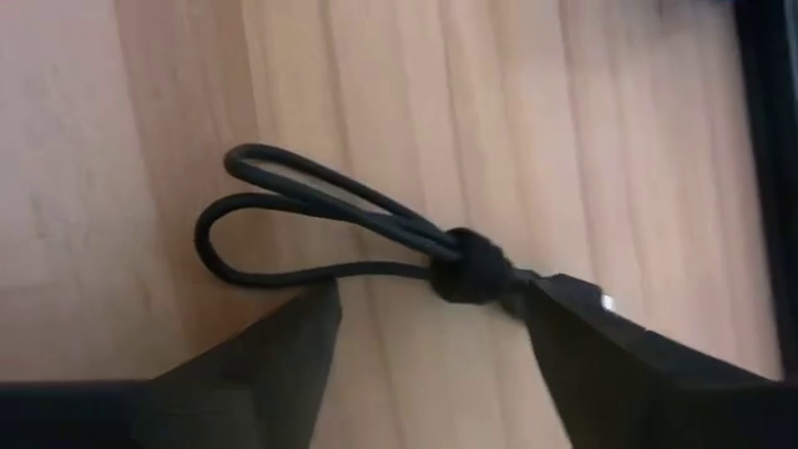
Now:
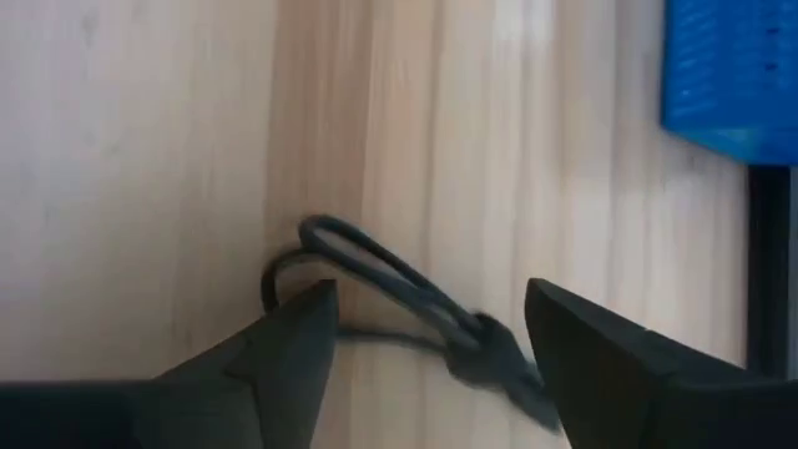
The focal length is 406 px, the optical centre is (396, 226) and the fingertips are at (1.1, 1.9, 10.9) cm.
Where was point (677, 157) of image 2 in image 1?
[643, 10]
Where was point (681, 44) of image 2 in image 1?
out of view
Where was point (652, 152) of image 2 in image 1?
[610, 10]
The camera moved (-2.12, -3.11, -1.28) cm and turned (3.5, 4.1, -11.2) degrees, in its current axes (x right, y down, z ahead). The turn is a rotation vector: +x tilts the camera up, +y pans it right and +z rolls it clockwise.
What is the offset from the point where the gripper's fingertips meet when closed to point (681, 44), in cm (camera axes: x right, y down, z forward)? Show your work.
Match in image 1: out of view, so can't triangulate
Estimated depth: about 18.2 cm
Right of the camera: about 13.0 cm
Down from the camera: about -8.3 cm
Offset = (right, down, depth) - fingertips = (13.0, -8.3, 18.2) - (1.1, 1.9, 10.9) = (11.9, -10.2, 7.3) cm
Between the fingers? no
